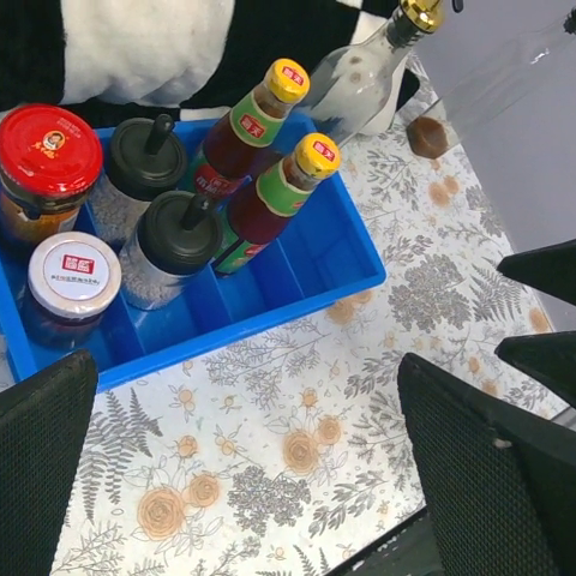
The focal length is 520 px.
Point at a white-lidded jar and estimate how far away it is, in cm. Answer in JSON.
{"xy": [75, 273], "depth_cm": 35.2}
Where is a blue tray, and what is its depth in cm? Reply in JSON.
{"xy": [318, 267], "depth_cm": 57.9}
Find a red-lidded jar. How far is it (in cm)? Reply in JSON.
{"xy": [46, 141], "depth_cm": 33.0}
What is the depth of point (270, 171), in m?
0.397
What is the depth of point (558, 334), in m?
0.273
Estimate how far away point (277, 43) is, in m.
0.500
